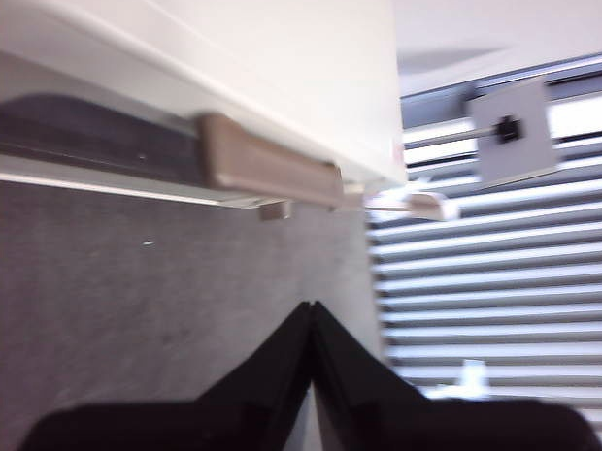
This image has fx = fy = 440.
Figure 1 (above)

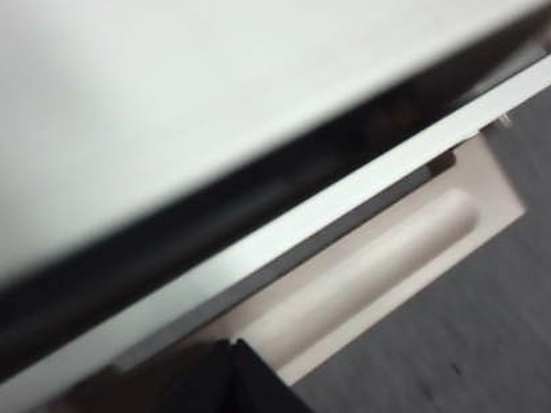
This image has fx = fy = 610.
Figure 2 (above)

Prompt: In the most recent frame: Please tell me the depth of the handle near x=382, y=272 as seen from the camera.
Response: Its depth is about 14.7 centimeters.

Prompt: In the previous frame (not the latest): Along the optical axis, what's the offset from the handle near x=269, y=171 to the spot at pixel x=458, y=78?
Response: 121.4 centimeters, approximately.

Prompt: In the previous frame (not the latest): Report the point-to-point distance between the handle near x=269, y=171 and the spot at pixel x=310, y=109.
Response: roughly 4.1 centimeters

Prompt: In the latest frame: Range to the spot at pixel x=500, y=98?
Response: About 14.4 centimeters.

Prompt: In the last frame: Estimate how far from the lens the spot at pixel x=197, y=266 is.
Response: 11.7 centimeters.

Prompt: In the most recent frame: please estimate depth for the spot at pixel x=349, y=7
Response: The spot at pixel x=349, y=7 sits about 16.0 centimeters away.

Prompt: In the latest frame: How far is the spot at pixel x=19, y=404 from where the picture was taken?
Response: Estimated at 9.9 centimeters.

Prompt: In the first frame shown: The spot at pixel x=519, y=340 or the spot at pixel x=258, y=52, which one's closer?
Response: the spot at pixel x=258, y=52

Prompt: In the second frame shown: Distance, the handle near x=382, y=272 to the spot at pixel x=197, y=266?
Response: They're about 5.1 centimeters apart.

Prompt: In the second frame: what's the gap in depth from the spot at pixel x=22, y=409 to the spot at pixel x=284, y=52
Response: Something like 4.9 centimeters.

